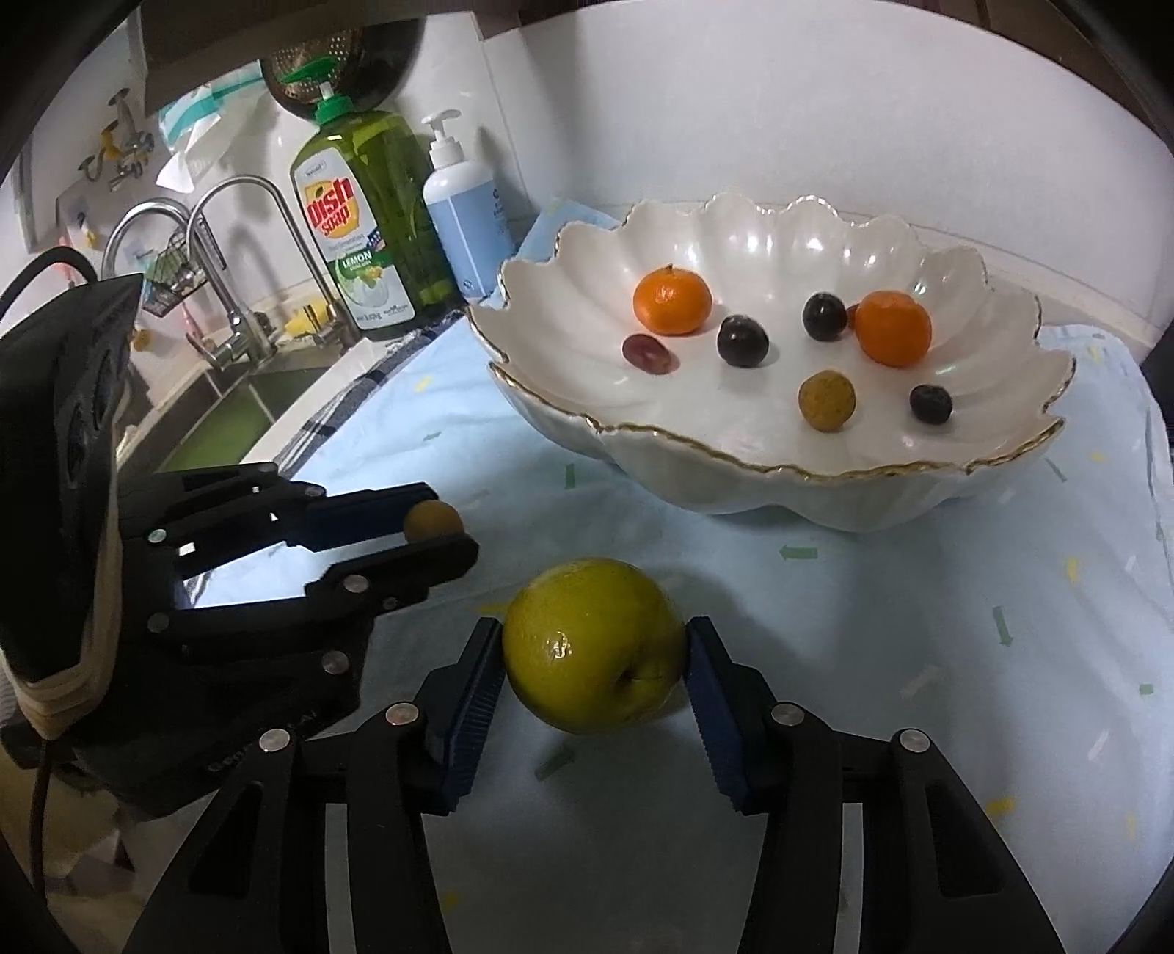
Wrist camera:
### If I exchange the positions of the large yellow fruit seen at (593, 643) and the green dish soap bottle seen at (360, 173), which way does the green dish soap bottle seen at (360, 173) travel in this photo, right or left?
right

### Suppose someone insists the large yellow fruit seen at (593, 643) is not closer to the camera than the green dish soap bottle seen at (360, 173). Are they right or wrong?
wrong

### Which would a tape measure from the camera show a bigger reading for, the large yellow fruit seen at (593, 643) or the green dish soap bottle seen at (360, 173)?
the green dish soap bottle

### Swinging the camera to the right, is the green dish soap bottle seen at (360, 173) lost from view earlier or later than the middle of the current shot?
earlier

